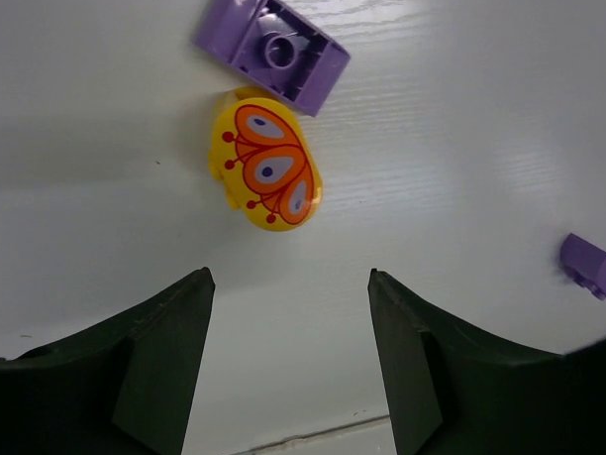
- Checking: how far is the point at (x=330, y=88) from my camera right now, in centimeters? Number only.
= 17.6
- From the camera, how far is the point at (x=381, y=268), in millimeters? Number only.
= 248
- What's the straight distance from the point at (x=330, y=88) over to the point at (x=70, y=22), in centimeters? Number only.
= 10.8
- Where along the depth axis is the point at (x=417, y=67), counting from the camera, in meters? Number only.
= 0.195
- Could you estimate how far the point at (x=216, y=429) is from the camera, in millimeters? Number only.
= 280
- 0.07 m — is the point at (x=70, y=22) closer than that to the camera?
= no
